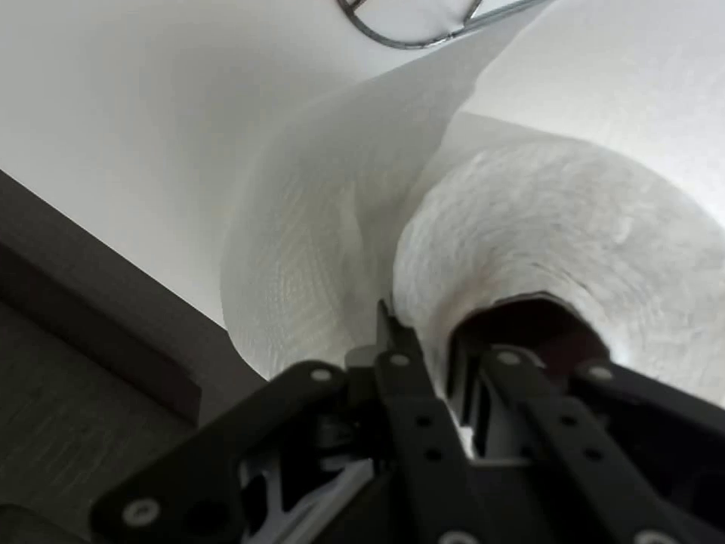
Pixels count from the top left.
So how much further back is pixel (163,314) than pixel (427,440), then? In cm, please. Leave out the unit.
104.3
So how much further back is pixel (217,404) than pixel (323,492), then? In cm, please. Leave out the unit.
109.9
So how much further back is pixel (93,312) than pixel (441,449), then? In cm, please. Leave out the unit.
95.2
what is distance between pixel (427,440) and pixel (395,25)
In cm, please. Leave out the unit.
34.0
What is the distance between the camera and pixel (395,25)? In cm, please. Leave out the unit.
37.3
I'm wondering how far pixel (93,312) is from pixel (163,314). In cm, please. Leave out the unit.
14.1
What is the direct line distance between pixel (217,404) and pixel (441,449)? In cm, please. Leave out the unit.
120.7
